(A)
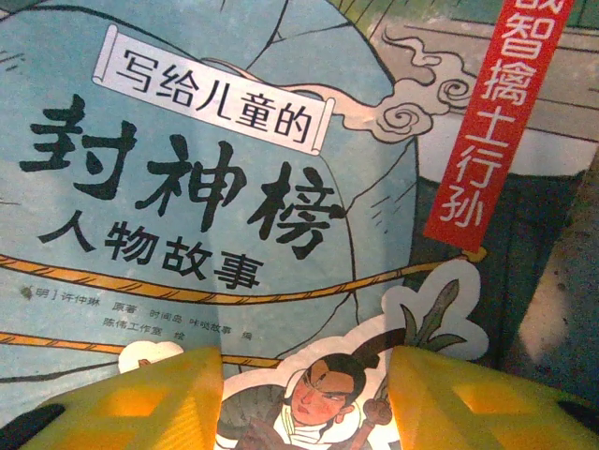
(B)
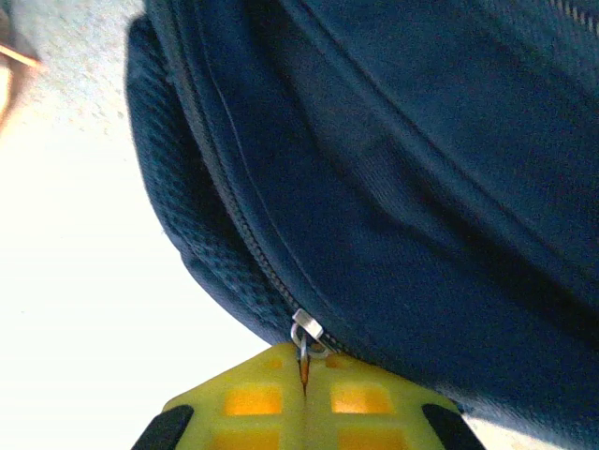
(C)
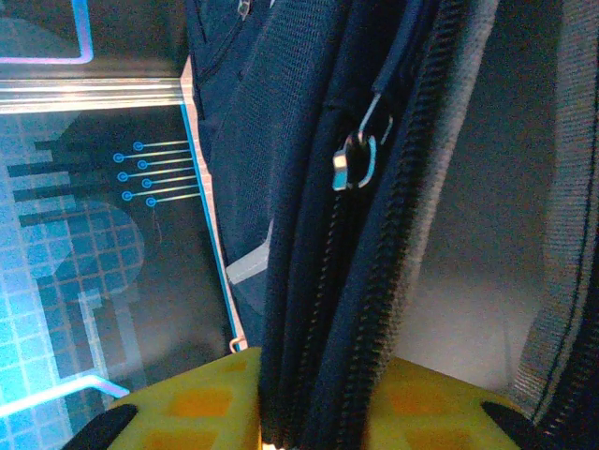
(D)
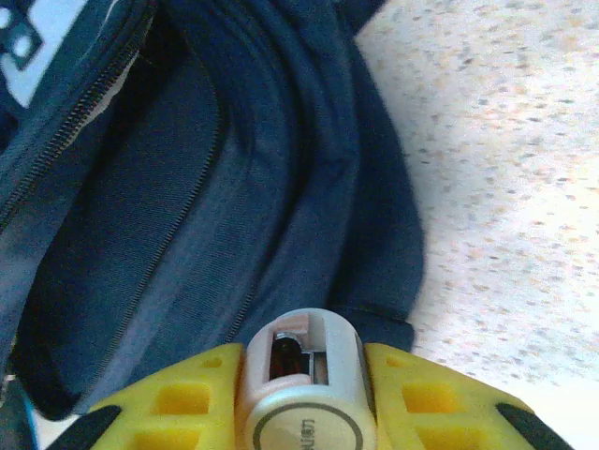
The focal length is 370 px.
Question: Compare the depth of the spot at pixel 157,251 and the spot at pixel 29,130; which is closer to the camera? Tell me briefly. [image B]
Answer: The spot at pixel 157,251 is closer.

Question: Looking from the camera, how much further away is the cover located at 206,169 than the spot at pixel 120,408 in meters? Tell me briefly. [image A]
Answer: 0.022 meters farther.

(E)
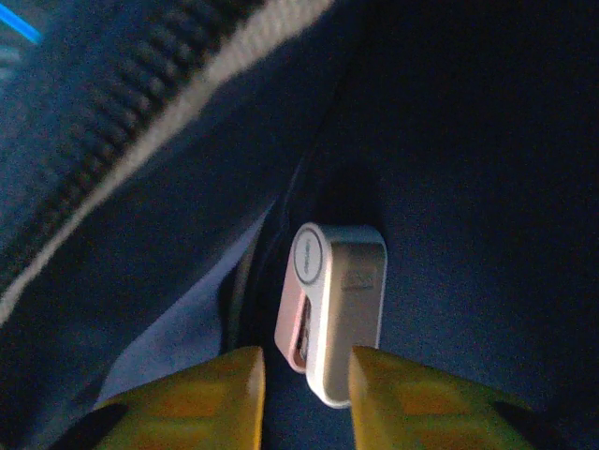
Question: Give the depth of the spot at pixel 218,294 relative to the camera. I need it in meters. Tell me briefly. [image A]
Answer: Estimated at 0.094 meters.

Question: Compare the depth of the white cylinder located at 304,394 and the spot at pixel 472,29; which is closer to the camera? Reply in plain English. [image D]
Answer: The white cylinder located at 304,394, by the look of it.

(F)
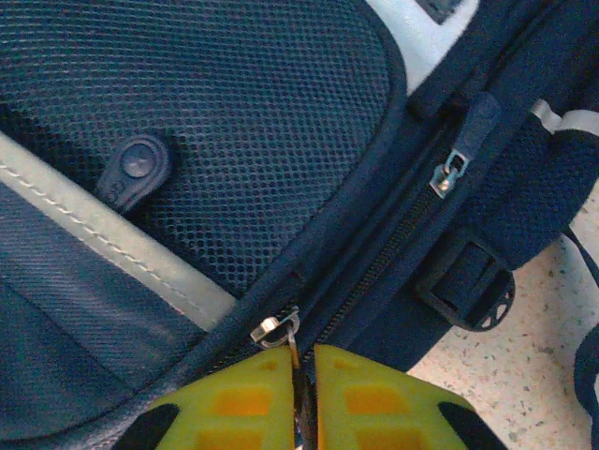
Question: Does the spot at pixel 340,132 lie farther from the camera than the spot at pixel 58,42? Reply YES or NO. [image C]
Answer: NO

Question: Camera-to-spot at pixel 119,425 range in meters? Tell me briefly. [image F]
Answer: 0.090 meters or so.

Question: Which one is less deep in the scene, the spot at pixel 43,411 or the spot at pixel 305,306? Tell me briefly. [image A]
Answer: Pretty sure it's the spot at pixel 43,411.

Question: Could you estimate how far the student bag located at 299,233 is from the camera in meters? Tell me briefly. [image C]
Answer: Somewhere near 0.070 meters.

